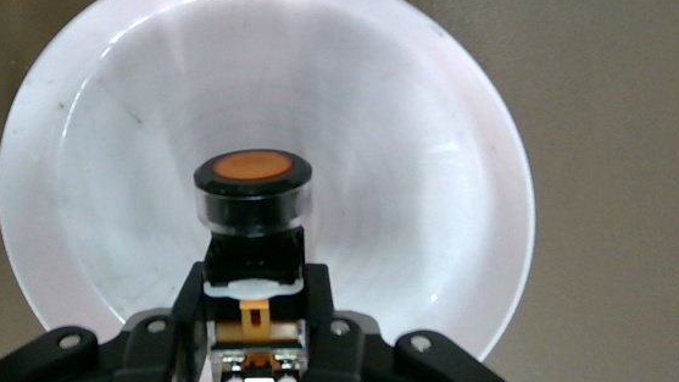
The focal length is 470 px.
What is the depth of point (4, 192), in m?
0.17
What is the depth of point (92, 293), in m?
0.19
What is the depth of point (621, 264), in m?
0.18
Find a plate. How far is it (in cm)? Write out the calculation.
Location: (209, 57)
Edge pixels: (3, 140), (526, 165)
Size in pixels = √((526 - 3)² + (165 - 140)²) = 524 px
True size ≈ 17.6 cm
Depth = focal length · true size / size in pixels = 470 · 17.6 / 524 = 15.8 cm
